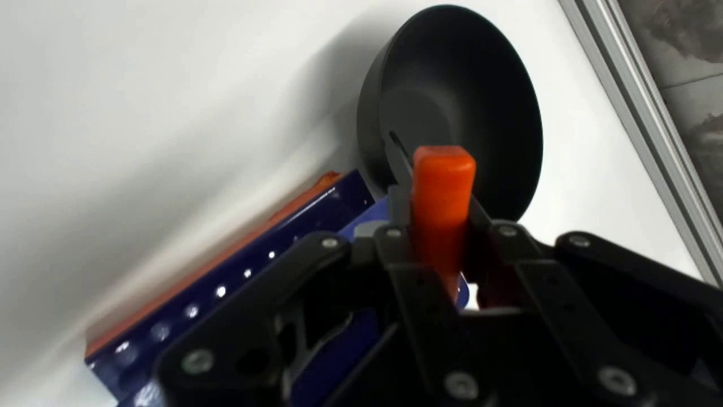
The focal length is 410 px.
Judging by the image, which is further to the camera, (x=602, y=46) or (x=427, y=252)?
(x=602, y=46)

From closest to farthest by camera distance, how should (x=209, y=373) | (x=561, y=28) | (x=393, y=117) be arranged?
1. (x=209, y=373)
2. (x=393, y=117)
3. (x=561, y=28)

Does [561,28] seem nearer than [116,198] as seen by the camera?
No

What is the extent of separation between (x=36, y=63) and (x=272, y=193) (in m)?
0.150

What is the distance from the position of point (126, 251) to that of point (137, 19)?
14.4 centimetres

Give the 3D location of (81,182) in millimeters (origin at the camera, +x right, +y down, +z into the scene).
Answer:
(-160, -13, 235)

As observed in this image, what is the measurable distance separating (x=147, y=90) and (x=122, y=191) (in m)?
0.065

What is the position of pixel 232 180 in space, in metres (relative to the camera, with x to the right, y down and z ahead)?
(-0.088, -0.016, 0.277)

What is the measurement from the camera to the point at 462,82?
34.2 centimetres

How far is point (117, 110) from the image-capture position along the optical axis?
0.814ft

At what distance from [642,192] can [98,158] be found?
22.48 inches

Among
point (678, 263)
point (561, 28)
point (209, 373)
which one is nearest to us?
point (209, 373)

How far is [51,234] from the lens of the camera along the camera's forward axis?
0.226 m

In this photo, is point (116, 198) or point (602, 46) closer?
point (116, 198)

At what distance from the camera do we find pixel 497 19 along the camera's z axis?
421mm

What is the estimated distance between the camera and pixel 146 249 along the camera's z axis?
9.73 inches

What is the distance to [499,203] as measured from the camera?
0.306 metres

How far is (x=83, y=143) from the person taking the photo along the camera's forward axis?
23.8 centimetres

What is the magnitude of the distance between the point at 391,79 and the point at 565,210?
0.797 feet

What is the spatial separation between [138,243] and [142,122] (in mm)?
74

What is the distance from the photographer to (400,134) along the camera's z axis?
0.339 meters

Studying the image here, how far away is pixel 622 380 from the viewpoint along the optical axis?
0.225 ft

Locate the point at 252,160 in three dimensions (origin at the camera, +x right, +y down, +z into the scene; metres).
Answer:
(-0.077, -0.031, 0.285)
